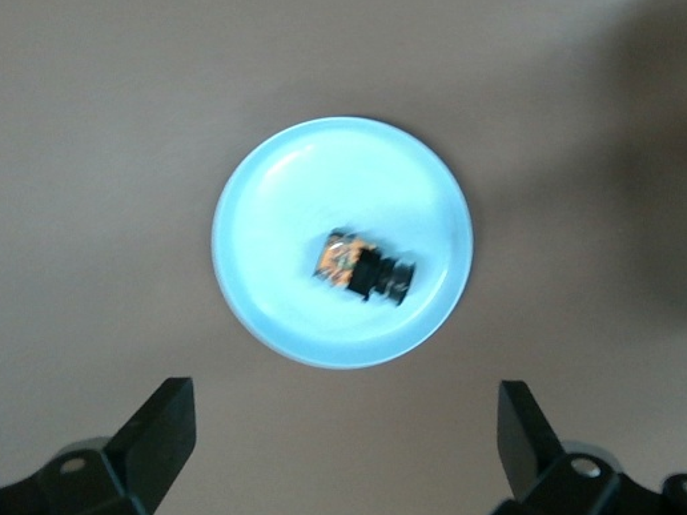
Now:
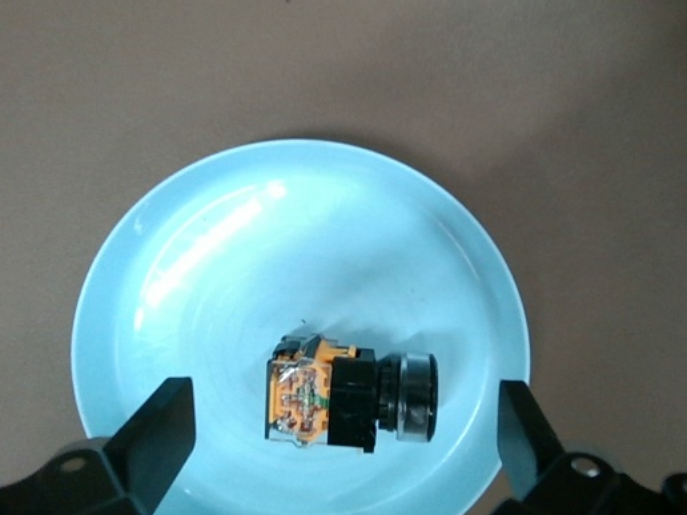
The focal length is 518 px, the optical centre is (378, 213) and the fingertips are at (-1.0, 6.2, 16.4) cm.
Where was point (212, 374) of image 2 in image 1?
[288, 236]
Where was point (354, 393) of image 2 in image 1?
[367, 268]
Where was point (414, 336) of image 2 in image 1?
[408, 251]
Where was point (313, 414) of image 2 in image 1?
[343, 271]
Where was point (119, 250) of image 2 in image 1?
[259, 157]
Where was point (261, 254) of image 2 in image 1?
[337, 179]
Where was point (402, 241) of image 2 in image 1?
[417, 197]
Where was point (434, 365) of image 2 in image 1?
[413, 269]
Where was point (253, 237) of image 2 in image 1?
[335, 168]
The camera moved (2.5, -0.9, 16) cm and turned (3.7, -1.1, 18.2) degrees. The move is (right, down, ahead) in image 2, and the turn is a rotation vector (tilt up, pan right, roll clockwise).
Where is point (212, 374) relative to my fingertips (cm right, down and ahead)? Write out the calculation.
In image 1: (288, 236)
Lens distortion: small
Without the rotation = (288, 236) rotated by (-3.7, 1.1, -18.2) degrees = (314, 295)
Shift in x = 314 - 212 = 102 px
Pixels from centre = 314 - 378 = -64 px
Depth = (focal length * move right - pixels from centre * move ahead) / shift = (518 * 2.5 - (-64) * 16) / 102 = (1295 - (-1024)) / 102 = 2319 / 102 = 22.7 cm
Right of the camera = (x - centre x) * depth / focal length = (212 - 378) * 22.7 / 518 = -7.3 cm
Down from the camera = (y - centre y) * depth / focal length = (374 - 213) * 22.7 / 518 = 7.1 cm
Offset = (right, down, depth) - fingertips = (-7.3, 7.1, 22.7) - (-1.0, 6.2, 16.4) = (-6.3, 0.9, 6.3) cm
Is that point where the fingertips would close? no
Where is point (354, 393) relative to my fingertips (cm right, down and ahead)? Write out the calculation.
In image 1: (367, 268)
Lens distortion: small
Without the rotation = (367, 268) rotated by (-3.7, 1.1, -18.2) degrees = (400, 301)
Shift in y = 301 - 393 = -92 px
Pixels from centre = 301 - 213 = 88 px
Depth = (focal length * move down - pixels from centre * move ahead) / shift = (518 * (-0.9) - 88 * 16) / (-92) = (-466.2 - 1408) / (-92) = -1874.2 / (-92) = 20.4 cm
Right of the camera = (x - centre x) * depth / focal length = (354 - 378) * 20.4 / 518 = -0.9 cm
Down from the camera = (y - centre y) * depth / focal length = (393 - 213) * 20.4 / 518 = 7.1 cm
Offset = (right, down, depth) - fingertips = (-0.9, 7.1, 20.4) - (-1.0, 6.2, 16.4) = (0.1, 0.9, 4.0) cm
Is that point where the fingertips would close? no
